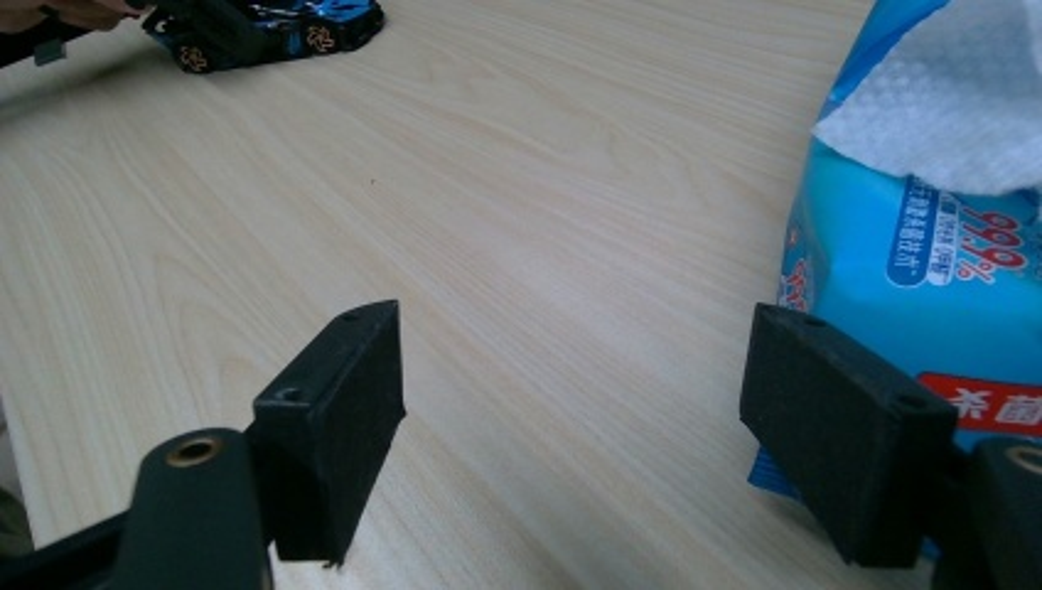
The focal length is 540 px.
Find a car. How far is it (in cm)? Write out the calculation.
Position in the image: (219, 33)
Opposite edges: (151, 36), (372, 36)
Apparent span = 372 - 151 = 221 px
Actual span ~ 14.6 cm
Depth = focal length * actual span / apparent span = 540 * 14.6 / 221 = 35.7 cm
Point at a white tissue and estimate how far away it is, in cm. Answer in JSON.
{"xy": [940, 119], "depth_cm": 11.6}
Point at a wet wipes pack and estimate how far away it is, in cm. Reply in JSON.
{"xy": [912, 251], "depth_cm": 10.0}
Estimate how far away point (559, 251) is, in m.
0.20
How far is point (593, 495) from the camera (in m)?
0.14
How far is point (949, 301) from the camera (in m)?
0.09
